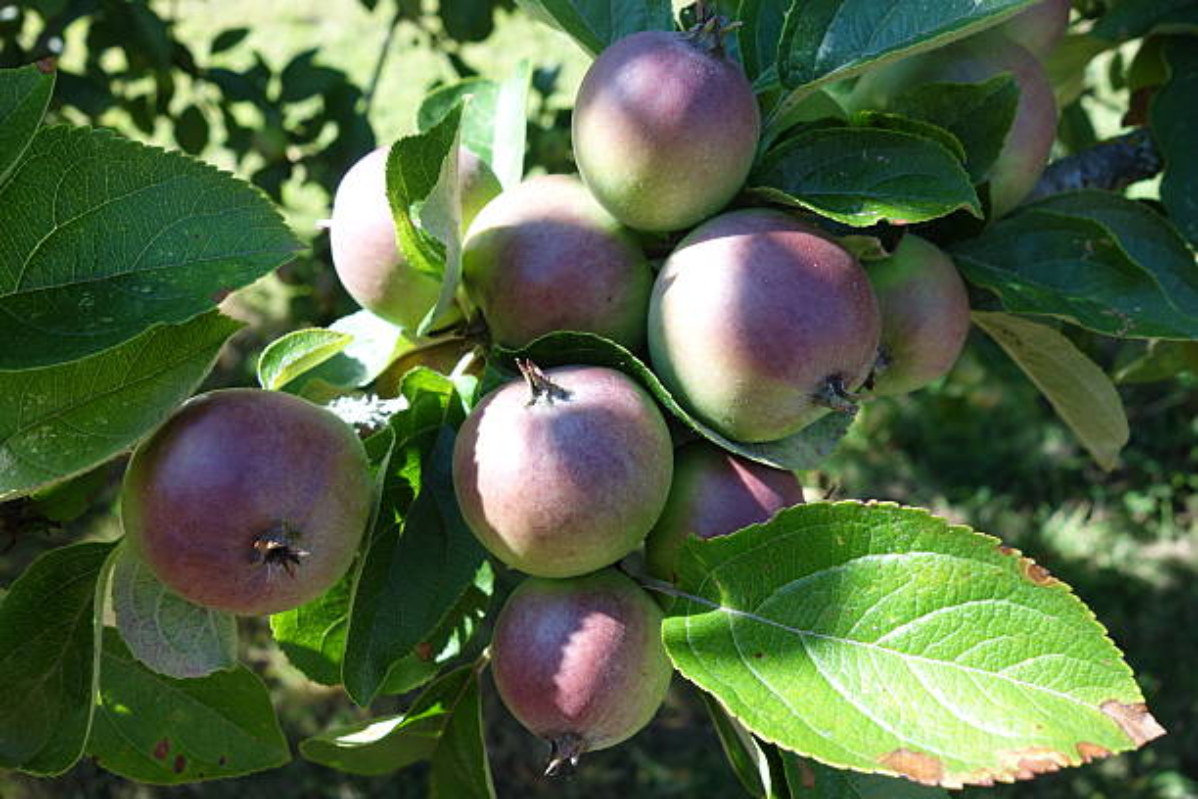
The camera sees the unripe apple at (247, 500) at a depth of 0.339 m.
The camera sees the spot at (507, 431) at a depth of 0.346 m.
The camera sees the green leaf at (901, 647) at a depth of 0.336 m.
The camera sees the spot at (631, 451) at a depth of 0.347 m.
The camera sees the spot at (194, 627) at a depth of 0.369 m.
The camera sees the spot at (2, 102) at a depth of 0.334 m.
